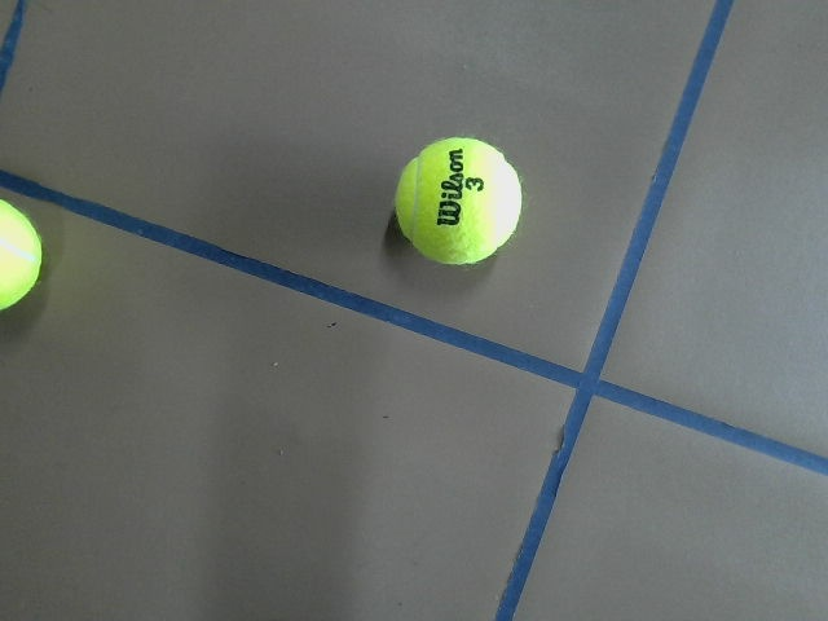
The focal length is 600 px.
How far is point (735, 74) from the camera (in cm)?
36.1
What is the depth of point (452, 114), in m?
0.363
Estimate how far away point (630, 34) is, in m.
0.361
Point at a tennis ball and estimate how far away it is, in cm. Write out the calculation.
Position in the image: (458, 190)
Opposite edges: (413, 242), (503, 159)
Apparent size = √((503 − 413)² + (242 − 159)²) = 122 px
Actual size ≈ 6.3 cm
Depth = focal length × actual size ÷ apparent size = 600 × 6.3 ÷ 122 = 31.0 cm
